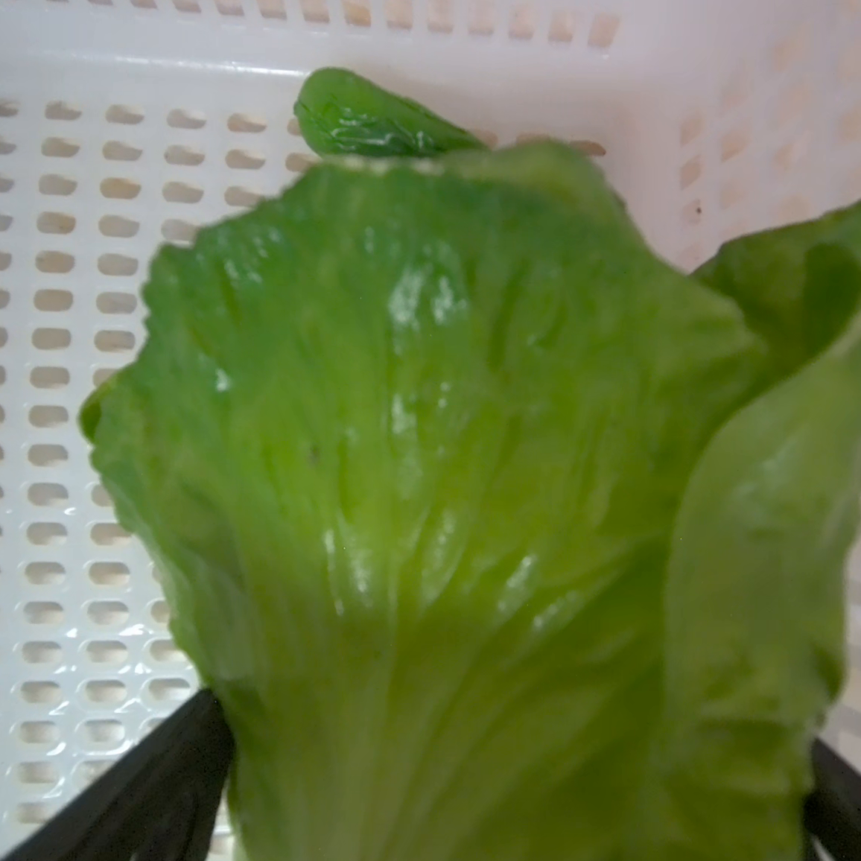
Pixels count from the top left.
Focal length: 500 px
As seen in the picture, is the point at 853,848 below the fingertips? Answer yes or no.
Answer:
yes
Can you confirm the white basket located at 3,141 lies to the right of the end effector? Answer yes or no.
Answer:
no
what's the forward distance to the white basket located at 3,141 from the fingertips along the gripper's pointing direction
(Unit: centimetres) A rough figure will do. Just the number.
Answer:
10
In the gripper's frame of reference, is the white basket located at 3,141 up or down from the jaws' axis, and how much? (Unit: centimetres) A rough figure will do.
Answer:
up by 9
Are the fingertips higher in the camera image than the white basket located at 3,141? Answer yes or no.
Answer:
no
